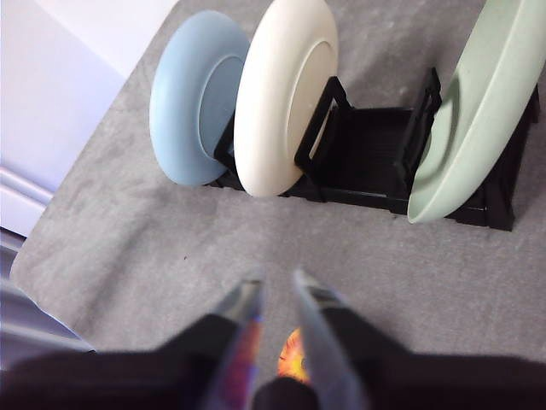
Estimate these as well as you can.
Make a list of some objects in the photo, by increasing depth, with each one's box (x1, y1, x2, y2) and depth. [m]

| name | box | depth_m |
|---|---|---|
| cream plate | [408, 0, 546, 223] | 0.188 |
| cream plate | [234, 0, 338, 196] | 0.299 |
| blue plate | [149, 10, 249, 185] | 0.390 |
| black dish rack | [210, 68, 540, 231] | 0.431 |

